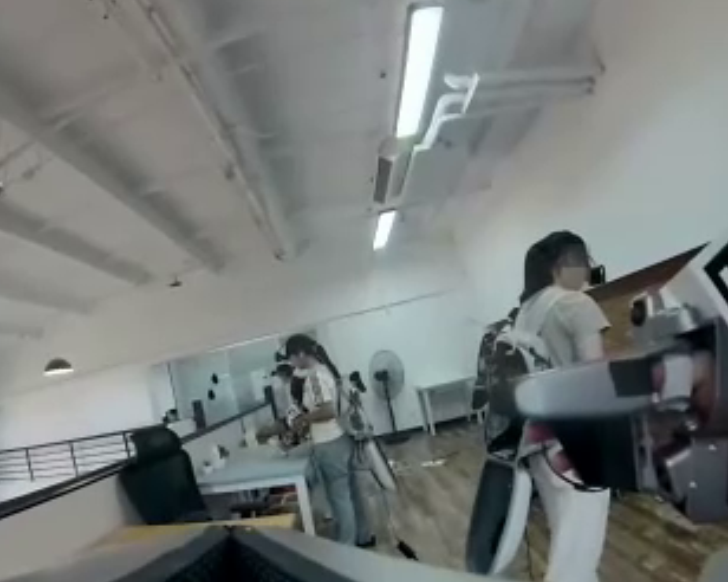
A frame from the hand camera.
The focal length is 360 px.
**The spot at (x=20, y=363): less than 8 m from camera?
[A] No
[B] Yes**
[B] Yes

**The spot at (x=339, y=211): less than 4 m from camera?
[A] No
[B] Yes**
[A] No

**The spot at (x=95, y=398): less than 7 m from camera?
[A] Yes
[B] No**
[A] Yes

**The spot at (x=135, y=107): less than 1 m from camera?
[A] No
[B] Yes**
[A] No

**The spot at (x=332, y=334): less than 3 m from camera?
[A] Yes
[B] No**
[B] No

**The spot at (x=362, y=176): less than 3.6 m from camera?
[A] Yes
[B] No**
[B] No

